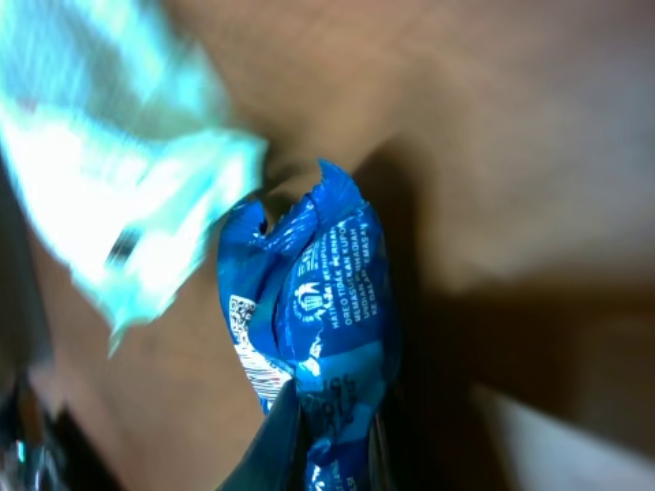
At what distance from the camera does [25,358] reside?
34.2cm

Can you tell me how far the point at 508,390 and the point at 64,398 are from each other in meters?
0.39

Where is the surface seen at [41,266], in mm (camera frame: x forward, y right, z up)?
(295, -189, -14)

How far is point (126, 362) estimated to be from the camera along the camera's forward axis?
0.781ft

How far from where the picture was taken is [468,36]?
0.243ft

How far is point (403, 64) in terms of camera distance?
0.274 ft

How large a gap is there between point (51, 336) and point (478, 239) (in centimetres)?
34.7

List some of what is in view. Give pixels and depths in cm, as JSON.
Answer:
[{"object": "crinkled blue wrapper", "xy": [309, 321], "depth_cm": 7.5}]

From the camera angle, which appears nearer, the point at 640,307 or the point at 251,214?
the point at 640,307

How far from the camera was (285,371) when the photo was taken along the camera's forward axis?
0.282ft

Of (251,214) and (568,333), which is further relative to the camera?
(251,214)

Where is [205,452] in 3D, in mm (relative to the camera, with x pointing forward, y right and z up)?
(204, -56, -95)

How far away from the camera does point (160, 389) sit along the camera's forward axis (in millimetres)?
217

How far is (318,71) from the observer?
0.319 ft

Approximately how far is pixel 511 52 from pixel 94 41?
0.356ft

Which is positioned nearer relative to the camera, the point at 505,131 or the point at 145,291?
the point at 505,131

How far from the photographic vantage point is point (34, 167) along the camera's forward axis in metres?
0.12
